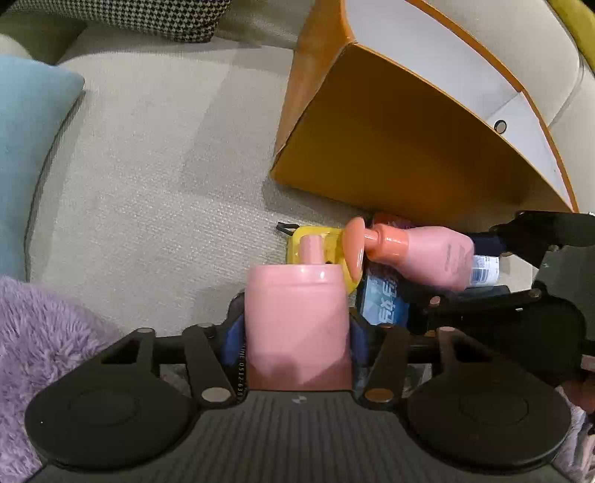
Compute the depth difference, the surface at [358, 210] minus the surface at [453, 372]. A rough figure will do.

150 millimeters

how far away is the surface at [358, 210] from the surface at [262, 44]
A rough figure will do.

203 millimeters

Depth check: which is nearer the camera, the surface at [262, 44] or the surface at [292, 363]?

The surface at [292, 363]

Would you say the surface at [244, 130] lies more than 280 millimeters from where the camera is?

Nope

